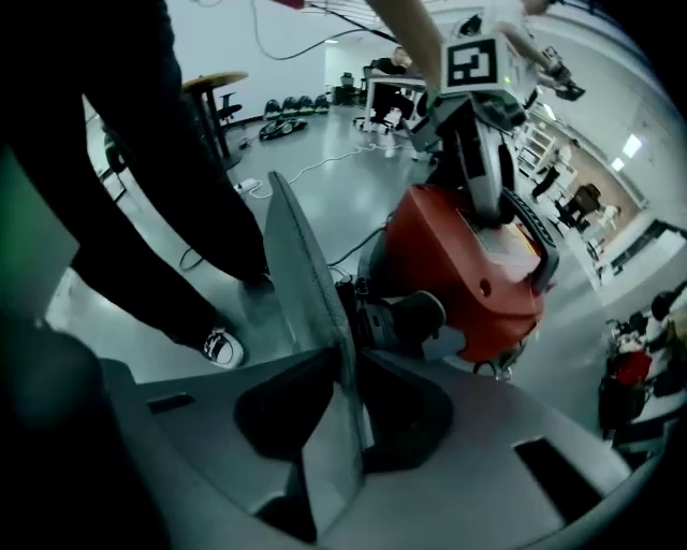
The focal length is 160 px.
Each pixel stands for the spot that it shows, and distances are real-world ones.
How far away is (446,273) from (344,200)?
0.860m

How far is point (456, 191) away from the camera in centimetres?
17.8

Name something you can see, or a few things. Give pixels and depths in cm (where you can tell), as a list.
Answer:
- black round inlet (407,317): 11.4 cm
- flat grey dust bag (307,290)

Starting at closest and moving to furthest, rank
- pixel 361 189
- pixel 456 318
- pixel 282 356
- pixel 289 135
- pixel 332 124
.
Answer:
pixel 456 318 → pixel 282 356 → pixel 361 189 → pixel 289 135 → pixel 332 124

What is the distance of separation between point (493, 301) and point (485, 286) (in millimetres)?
13

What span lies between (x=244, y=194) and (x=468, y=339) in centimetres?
118.5

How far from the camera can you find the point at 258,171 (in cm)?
105.6

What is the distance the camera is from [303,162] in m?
1.132

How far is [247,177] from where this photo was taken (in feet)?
3.305

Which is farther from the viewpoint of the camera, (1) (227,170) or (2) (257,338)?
(1) (227,170)

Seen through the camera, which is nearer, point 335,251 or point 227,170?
point 335,251

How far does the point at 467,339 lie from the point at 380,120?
2.756 metres

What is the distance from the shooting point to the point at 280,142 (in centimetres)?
146.3

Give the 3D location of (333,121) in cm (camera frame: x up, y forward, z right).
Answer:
(248.7, 214.5, -19.3)

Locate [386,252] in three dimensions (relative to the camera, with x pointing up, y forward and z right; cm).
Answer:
(2.0, 17.5, 4.6)

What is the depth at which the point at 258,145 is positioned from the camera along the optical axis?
1.432 meters

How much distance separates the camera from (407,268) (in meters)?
0.145

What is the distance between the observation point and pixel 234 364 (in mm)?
410
